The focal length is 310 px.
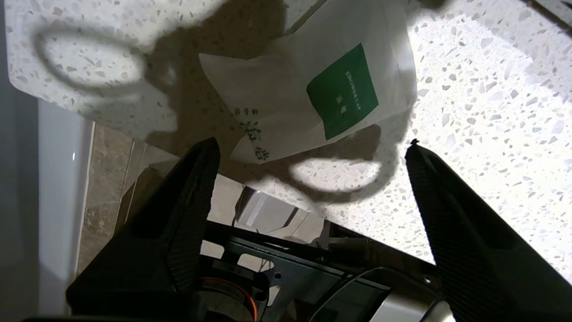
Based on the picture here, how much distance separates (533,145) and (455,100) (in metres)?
0.053

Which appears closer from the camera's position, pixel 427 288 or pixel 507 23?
pixel 507 23

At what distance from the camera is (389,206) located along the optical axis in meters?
0.184

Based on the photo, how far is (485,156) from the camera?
0.533ft

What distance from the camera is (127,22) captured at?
5.38 inches

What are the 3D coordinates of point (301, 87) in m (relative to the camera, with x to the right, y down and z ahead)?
(0.007, -0.034, 0.146)

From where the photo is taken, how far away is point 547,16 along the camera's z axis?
0.413ft

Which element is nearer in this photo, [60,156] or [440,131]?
[440,131]

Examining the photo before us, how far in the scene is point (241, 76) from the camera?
0.147 meters

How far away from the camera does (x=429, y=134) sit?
15.8 centimetres

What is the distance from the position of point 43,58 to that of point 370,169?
0.174 metres

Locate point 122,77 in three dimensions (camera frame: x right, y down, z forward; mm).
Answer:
(-81, -41, 151)

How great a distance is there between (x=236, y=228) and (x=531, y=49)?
21.5 centimetres

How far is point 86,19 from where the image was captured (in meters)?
0.137

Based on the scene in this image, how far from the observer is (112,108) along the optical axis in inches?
6.33

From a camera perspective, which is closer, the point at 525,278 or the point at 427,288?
the point at 525,278

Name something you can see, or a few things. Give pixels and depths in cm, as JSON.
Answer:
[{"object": "speckled counter", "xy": [480, 110], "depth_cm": 14.9}, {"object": "small white packet", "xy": [289, 87], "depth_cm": 14.7}]

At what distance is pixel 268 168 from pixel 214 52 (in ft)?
0.222
